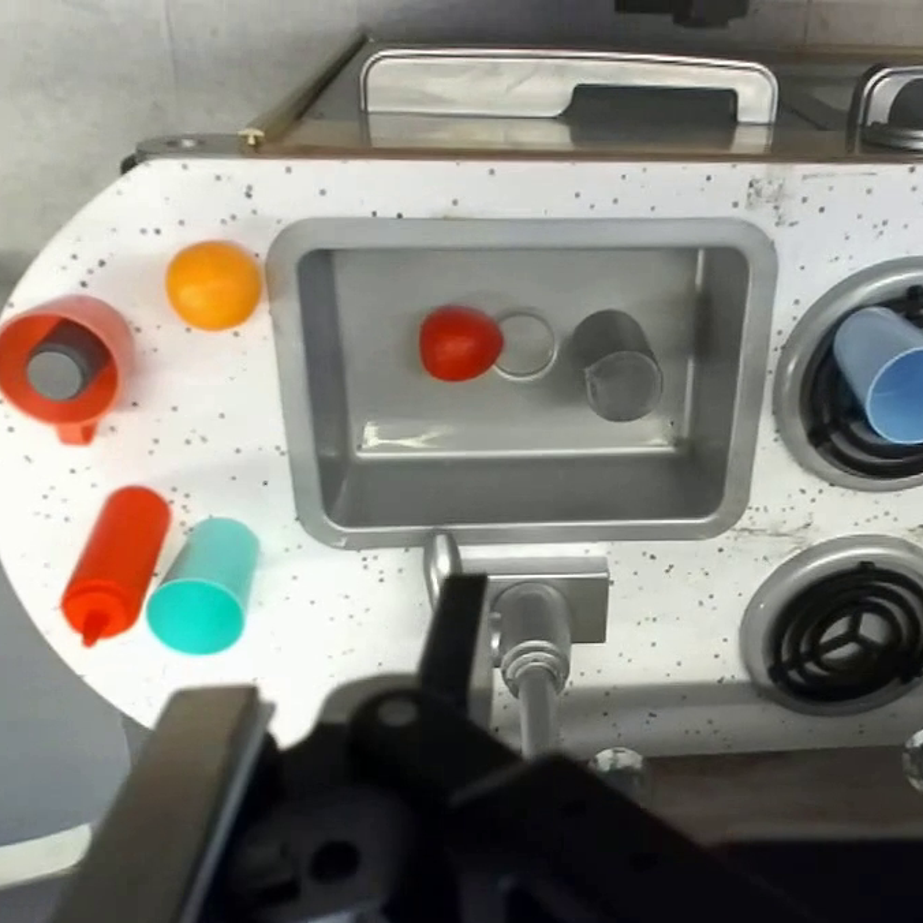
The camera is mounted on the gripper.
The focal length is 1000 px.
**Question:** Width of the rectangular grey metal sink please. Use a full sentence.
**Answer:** Side to side, the width of the rectangular grey metal sink is about 24.9 cm.

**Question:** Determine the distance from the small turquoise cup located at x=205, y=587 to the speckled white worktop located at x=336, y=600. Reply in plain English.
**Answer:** Straight-line distance, the small turquoise cup to the speckled white worktop: 9.3 cm.

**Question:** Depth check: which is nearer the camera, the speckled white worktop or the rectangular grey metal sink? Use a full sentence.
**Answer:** Of the speckled white worktop and the rectangular grey metal sink, the shallower in depth is the rectangular grey metal sink.

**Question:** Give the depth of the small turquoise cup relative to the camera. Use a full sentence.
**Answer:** Seen from the camera, the small turquoise cup lies at a depth of 48.9 cm.

